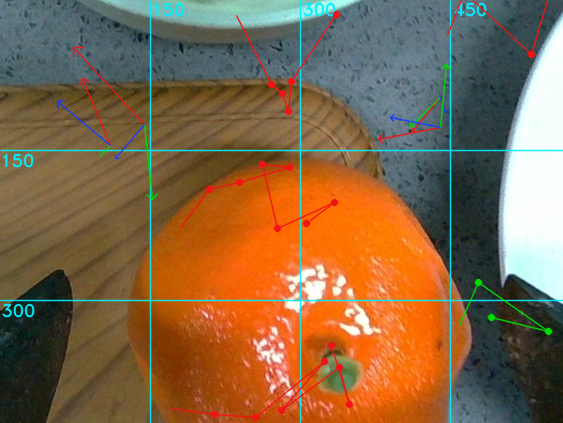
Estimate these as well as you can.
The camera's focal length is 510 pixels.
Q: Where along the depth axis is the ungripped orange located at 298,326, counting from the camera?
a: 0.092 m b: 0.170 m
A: a
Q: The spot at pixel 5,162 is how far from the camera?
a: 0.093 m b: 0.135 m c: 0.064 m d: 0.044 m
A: b
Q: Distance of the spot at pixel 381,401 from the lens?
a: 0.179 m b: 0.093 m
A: b
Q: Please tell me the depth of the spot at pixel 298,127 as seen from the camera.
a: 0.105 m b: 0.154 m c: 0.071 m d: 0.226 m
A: b
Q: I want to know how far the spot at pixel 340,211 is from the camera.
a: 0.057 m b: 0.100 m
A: b
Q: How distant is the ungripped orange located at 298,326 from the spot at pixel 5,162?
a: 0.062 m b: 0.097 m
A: b
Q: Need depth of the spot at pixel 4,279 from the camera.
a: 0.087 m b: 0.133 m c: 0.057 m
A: b
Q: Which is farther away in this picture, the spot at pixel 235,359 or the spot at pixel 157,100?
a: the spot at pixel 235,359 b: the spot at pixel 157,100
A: b
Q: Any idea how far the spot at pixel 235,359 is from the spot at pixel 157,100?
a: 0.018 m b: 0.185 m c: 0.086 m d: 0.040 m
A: c
